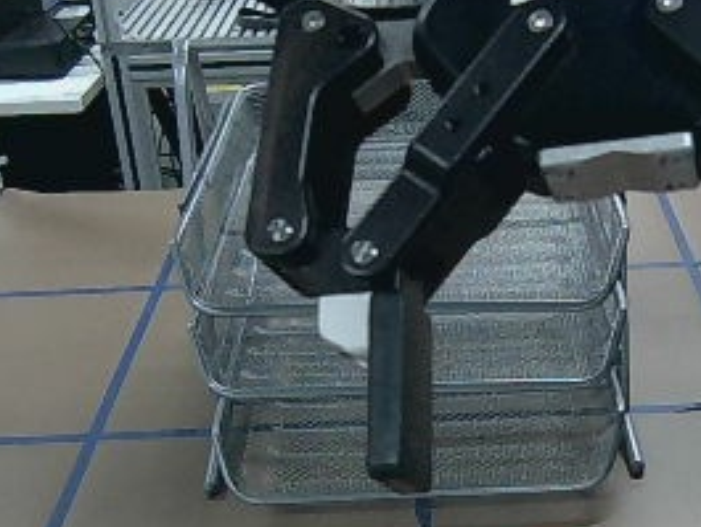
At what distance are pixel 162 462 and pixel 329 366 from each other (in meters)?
0.139

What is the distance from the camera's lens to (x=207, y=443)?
87.7 cm

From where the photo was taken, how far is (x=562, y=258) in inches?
32.04

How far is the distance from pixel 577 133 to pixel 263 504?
1.997 ft

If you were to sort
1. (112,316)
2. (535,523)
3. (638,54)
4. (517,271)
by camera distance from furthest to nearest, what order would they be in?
1. (112,316)
2. (517,271)
3. (535,523)
4. (638,54)

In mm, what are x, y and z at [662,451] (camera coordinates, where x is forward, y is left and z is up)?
(822, -215, -129)

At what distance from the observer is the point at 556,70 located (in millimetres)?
229

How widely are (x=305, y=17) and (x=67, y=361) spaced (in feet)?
2.596

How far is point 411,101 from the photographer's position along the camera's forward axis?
0.865 ft

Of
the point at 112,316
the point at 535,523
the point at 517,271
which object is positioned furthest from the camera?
the point at 112,316

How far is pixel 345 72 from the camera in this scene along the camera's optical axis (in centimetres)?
24.7

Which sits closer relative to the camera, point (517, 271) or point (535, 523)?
point (535, 523)

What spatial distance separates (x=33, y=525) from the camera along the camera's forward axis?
809mm

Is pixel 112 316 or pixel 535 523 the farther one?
pixel 112 316

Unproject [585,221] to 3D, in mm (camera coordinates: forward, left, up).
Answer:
(811, -157, 29)

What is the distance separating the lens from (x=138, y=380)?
96.6 centimetres

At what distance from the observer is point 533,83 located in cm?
22.5

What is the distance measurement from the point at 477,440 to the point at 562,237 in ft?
0.496

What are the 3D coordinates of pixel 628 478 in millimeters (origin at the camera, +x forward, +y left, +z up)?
(797, -185, -143)

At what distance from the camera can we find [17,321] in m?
1.074

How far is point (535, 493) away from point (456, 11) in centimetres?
58.8

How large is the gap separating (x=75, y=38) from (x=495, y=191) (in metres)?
1.824

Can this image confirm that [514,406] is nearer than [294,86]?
No
